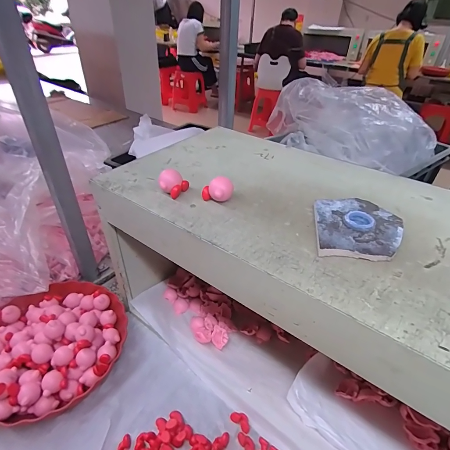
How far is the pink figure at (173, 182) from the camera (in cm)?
36.5
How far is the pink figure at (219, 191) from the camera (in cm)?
35.0
